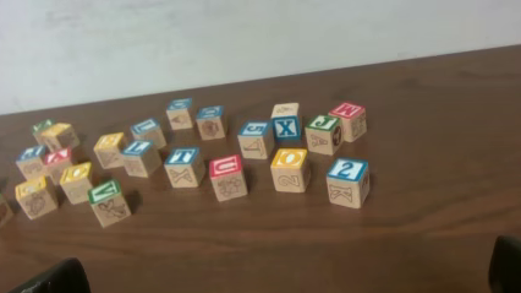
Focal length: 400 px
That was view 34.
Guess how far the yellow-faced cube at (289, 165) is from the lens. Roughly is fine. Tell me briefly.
Somewhere near 15 inches.
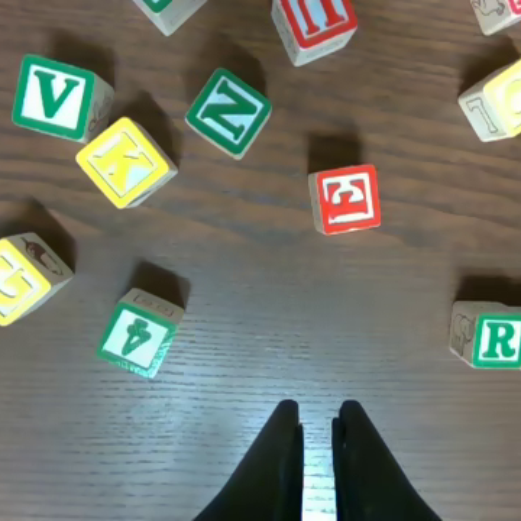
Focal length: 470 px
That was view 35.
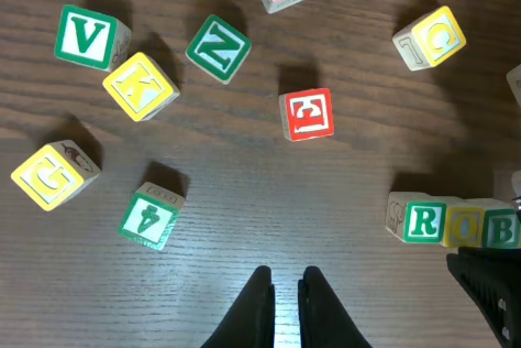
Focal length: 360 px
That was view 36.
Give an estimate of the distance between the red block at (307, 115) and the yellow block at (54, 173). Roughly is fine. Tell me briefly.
approx 6 inches
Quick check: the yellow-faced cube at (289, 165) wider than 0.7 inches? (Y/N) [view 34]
Y
